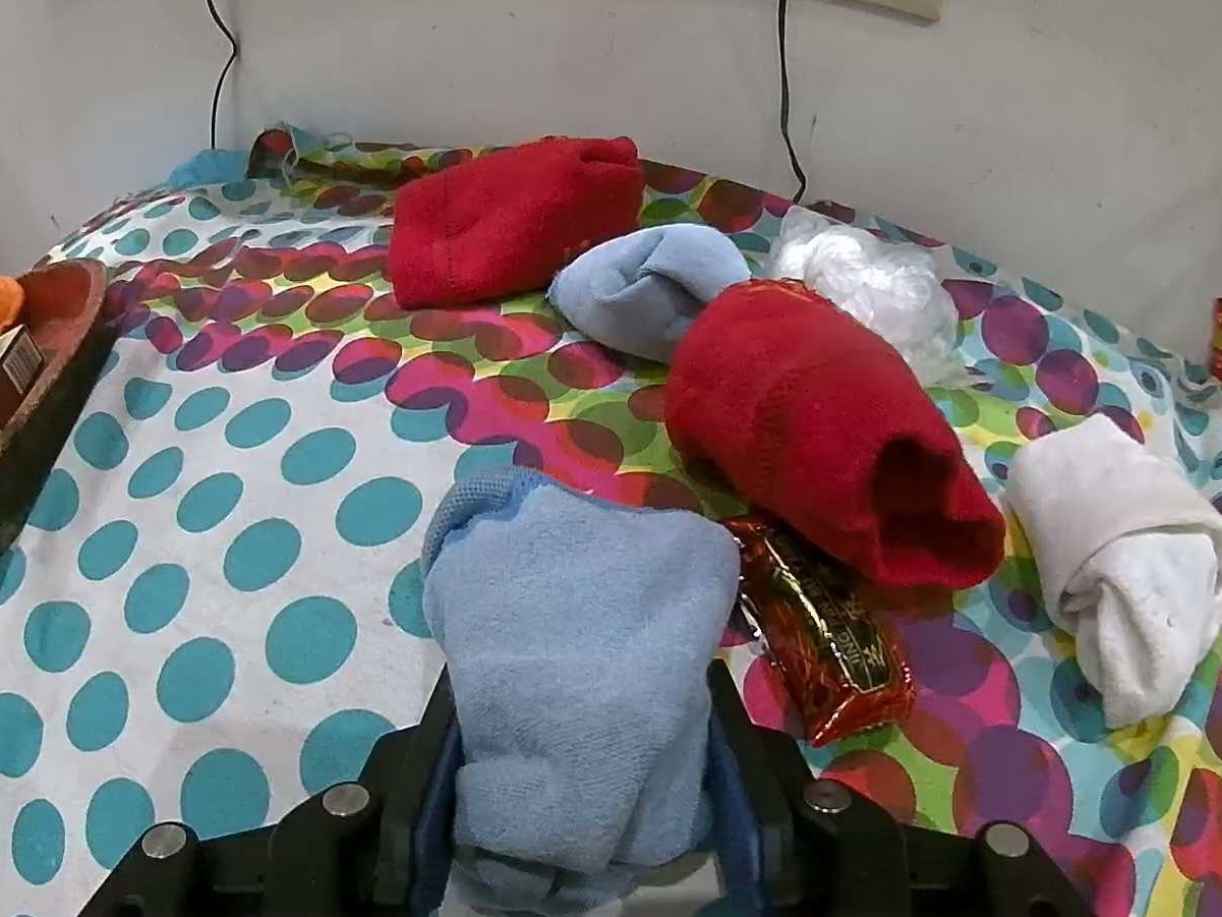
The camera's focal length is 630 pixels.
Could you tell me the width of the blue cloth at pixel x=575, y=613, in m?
0.042 m.

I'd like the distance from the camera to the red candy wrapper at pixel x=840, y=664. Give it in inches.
4.3 in.

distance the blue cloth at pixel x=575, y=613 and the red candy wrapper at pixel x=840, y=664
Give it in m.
0.052 m.

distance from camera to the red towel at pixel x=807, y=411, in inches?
4.3 in.

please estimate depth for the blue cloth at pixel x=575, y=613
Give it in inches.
4.0 in.

